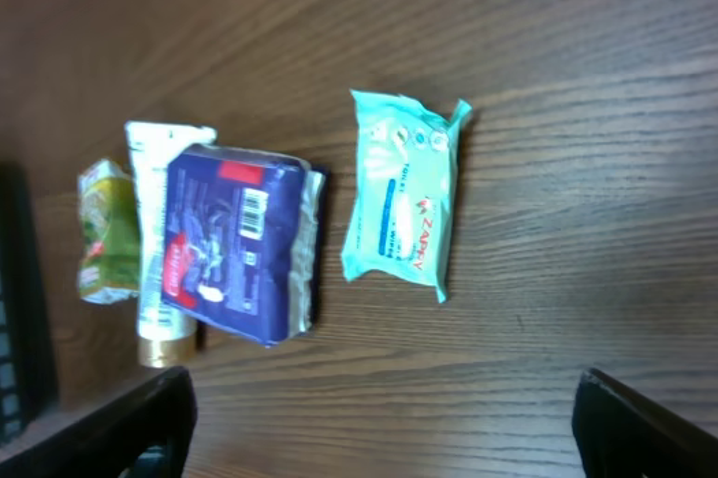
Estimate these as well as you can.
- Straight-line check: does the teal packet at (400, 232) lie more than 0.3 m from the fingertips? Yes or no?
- no
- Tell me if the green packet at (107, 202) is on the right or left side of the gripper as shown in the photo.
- left
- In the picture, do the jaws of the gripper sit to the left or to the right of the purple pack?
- right
